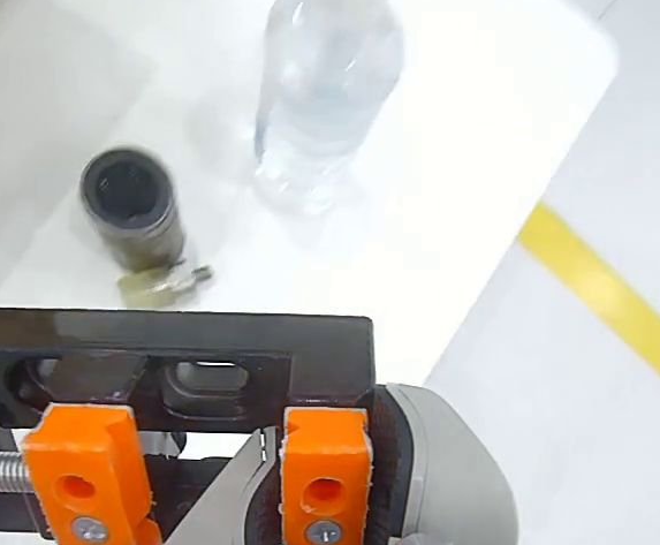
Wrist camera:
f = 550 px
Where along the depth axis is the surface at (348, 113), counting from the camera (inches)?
12.2
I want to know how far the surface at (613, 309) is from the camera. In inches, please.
44.9
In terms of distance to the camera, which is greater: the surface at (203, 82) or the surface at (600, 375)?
surface at (600, 375)
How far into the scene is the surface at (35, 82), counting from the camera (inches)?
16.5
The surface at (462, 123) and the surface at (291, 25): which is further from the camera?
surface at (462, 123)
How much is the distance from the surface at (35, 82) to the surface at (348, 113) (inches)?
9.7
